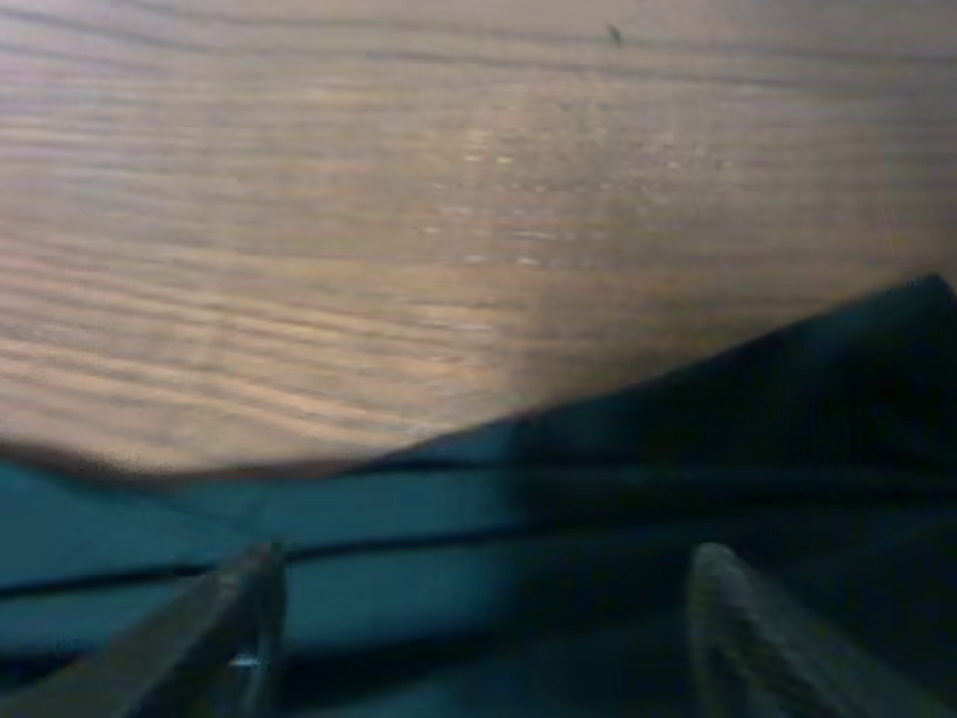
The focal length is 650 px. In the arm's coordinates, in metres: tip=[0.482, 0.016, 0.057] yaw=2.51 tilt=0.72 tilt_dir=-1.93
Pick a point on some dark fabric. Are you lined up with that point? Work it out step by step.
Dark fabric: pixel (826, 451)
Going straight down, the gripper lands at: (547, 569)
Gap right in the picture ≈ 0.064 m
Gap up in the picture ≈ 0.027 m
Picture right, in the arm's axes = (cos(yaw), sin(yaw)) = (cos(2.51), sin(2.51)) = (-0.807, 0.590)
Picture up, in the arm's axes = (-sin(yaw), cos(yaw)) = (-0.590, -0.807)
Move = gap right × picture right + gap up × picture up = 0.064 × (-0.807, 0.590) + 0.027 × (-0.590, -0.807) = (-0.068, 0.016) m
Goal = tip + move = (0.482, 0.016) + (-0.068, 0.016) = (0.414, 0.032) m
Length of the move = √((-0.068)² + 0.016²) = 0.070 m
Lined up (within 0.02 m)? 0.070 ≥ 0.02, so no
